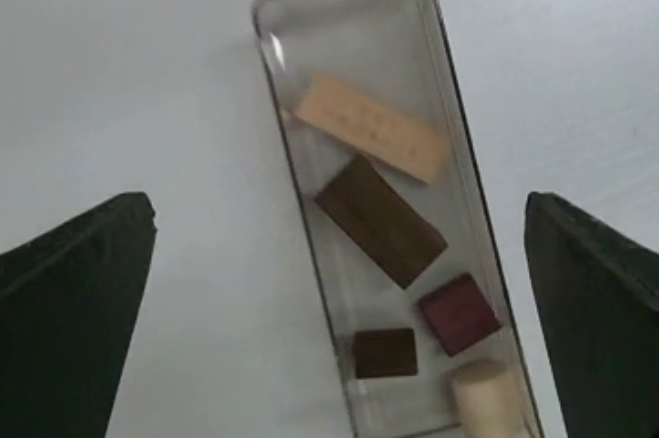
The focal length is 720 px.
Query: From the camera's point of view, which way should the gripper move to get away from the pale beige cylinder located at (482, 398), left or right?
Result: left
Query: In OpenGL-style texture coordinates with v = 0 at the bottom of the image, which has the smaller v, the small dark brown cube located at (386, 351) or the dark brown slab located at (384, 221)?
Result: the small dark brown cube
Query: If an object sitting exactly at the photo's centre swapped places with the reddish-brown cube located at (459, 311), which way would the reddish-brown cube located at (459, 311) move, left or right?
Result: left
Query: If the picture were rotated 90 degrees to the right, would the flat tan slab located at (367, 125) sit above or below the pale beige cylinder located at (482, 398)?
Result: above
